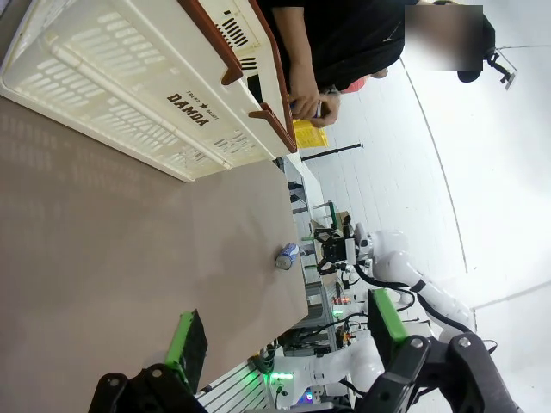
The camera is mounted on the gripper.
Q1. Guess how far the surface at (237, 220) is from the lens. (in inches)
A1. 28.5 in

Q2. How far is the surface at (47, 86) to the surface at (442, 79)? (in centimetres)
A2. 435.4 cm

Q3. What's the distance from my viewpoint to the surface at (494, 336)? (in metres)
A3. 2.985 m

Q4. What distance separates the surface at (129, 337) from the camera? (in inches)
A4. 12.8 in

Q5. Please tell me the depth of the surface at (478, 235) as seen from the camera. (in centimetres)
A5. 321.0 cm

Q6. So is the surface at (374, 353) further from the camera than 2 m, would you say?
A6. no

